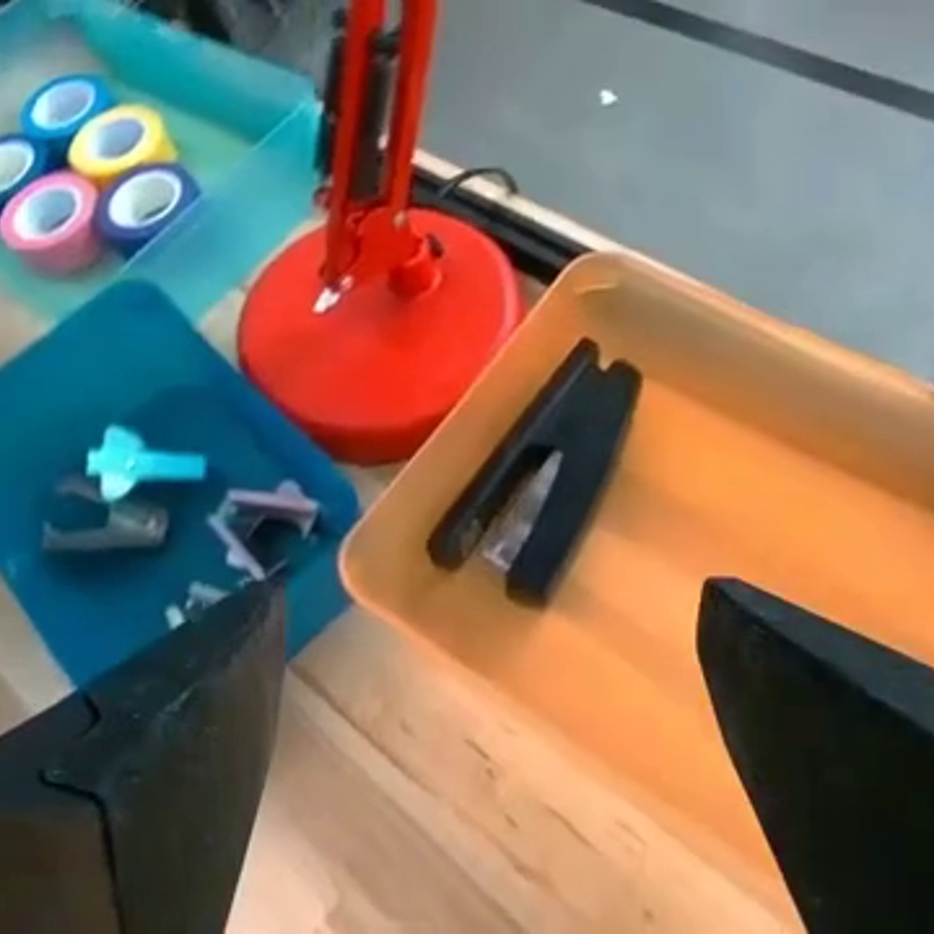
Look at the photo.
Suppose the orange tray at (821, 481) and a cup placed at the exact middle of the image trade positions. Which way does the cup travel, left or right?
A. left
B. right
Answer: B. right
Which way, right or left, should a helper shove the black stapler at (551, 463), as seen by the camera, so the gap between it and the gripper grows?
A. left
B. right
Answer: B. right
